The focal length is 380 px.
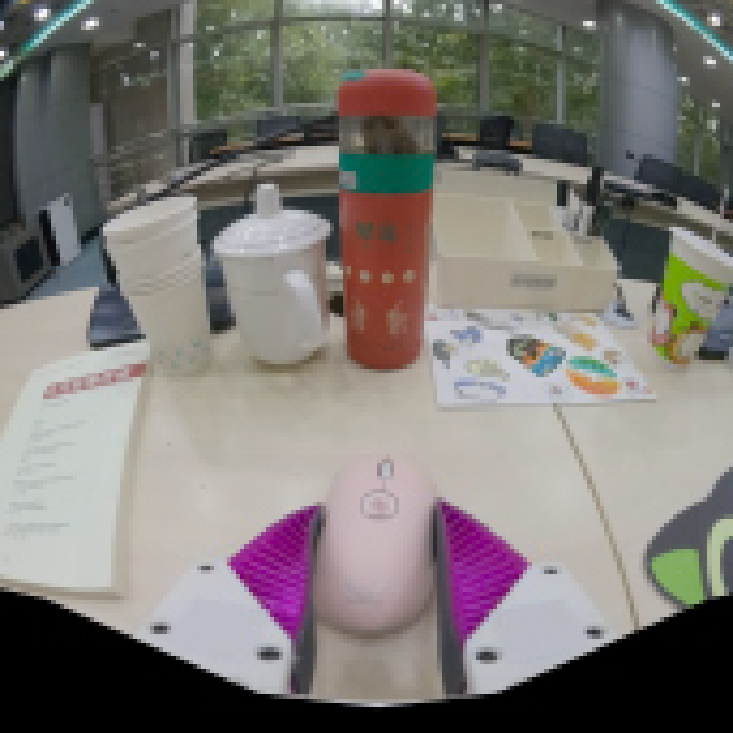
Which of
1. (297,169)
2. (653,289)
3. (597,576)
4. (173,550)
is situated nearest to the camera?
(597,576)

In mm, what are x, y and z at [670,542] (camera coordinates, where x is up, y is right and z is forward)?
(-113, 194, 156)

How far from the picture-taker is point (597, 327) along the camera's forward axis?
0.350 meters

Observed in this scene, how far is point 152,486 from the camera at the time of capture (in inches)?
8.28

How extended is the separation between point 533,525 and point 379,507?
0.346 feet

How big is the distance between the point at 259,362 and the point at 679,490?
0.355 metres

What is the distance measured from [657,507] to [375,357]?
0.797 feet

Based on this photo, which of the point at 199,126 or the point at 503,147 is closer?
the point at 503,147

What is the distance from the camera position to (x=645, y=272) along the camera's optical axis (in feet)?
5.645

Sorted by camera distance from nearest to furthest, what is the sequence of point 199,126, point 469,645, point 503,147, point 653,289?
point 469,645, point 653,289, point 503,147, point 199,126

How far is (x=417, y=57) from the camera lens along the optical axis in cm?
354.2

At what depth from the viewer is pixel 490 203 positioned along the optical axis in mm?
395

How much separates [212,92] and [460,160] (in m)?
4.327

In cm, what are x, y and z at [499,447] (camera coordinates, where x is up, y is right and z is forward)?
(-5.4, 8.8, 23.5)

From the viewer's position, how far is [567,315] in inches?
14.56

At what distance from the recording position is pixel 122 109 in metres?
3.228

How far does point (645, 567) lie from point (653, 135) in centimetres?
419.0

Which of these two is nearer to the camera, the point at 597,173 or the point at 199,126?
the point at 597,173

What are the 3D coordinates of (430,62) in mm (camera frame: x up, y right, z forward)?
(3955, 795, 3585)

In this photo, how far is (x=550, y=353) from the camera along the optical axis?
314mm

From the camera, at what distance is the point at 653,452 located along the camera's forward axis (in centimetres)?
21.7

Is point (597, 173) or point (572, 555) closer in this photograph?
point (572, 555)

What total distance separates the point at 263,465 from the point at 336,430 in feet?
0.179
